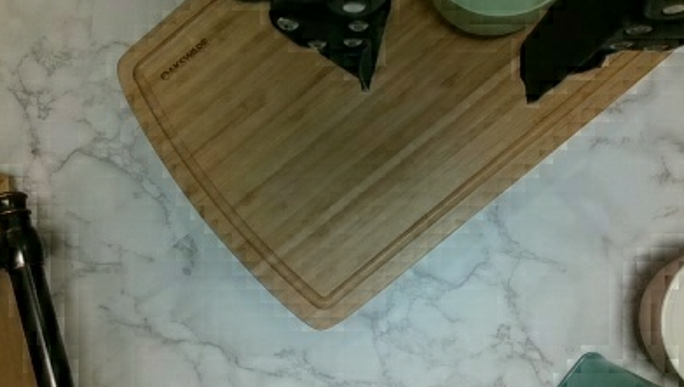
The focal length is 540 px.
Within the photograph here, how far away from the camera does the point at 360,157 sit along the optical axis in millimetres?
447

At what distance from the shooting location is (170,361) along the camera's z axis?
1.497ft

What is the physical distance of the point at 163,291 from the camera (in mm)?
462

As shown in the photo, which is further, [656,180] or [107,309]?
[107,309]

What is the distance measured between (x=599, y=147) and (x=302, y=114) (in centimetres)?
24.6

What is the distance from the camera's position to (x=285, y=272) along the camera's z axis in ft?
1.442

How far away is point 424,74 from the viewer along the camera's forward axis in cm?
45.2

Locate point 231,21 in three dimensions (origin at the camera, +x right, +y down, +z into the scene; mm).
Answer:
(-97, -151, 471)

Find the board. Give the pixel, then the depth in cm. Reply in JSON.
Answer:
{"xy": [351, 183], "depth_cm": 44.5}

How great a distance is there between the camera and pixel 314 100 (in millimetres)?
456

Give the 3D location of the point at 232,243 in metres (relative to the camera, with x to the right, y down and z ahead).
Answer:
(-0.090, 0.041, 0.446)

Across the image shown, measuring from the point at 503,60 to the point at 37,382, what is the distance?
0.426 metres

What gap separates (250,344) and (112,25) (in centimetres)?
31.1

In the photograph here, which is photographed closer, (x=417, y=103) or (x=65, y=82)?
(x=417, y=103)

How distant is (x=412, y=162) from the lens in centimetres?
44.4

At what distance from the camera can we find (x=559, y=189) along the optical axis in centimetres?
44.1

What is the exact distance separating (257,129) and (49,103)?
0.649 ft

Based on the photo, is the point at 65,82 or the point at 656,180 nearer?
the point at 656,180
